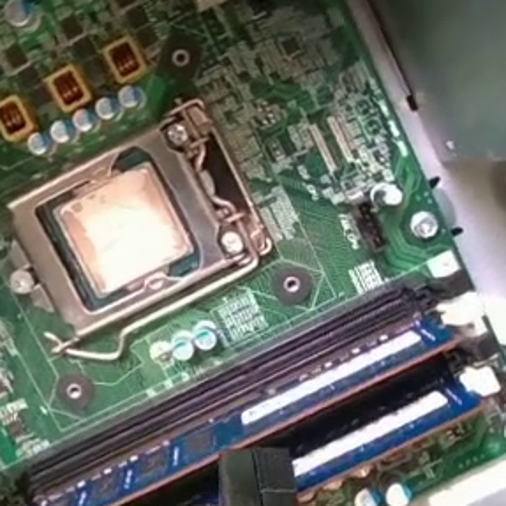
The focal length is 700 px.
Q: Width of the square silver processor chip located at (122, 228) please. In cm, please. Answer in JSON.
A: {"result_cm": 3.2}
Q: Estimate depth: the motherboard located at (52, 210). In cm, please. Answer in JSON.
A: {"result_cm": 20.6}
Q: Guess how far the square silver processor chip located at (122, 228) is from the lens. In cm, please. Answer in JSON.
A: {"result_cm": 20.6}
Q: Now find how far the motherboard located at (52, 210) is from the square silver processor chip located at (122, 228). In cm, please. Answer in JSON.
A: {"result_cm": 2.2}
